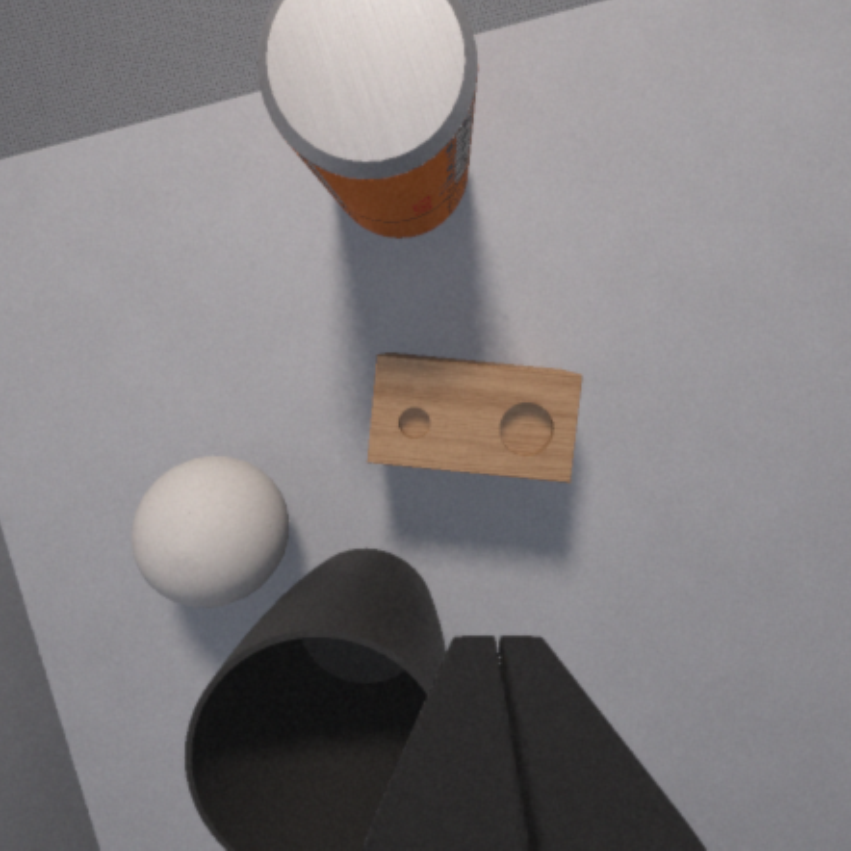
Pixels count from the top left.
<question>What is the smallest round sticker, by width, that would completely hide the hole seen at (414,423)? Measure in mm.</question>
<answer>13 millimetres</answer>
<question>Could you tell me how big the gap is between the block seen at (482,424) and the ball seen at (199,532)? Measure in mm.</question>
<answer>47 millimetres</answer>
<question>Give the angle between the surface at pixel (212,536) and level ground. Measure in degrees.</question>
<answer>23°</answer>
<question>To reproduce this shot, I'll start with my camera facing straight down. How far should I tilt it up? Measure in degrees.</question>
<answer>8°</answer>
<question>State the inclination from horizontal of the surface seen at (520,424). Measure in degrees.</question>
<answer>0°</answer>
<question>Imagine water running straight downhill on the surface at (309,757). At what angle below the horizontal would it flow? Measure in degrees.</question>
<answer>85°</answer>
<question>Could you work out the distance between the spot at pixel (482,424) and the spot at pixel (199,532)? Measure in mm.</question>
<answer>122 millimetres</answer>
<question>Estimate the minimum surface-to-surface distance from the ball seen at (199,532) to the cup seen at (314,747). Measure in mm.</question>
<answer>10 millimetres</answer>
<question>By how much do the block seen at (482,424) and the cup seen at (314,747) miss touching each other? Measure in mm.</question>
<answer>47 millimetres</answer>
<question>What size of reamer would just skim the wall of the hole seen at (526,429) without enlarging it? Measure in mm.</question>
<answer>23 millimetres</answer>
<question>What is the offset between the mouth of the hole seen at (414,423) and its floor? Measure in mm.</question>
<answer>7 millimetres</answer>
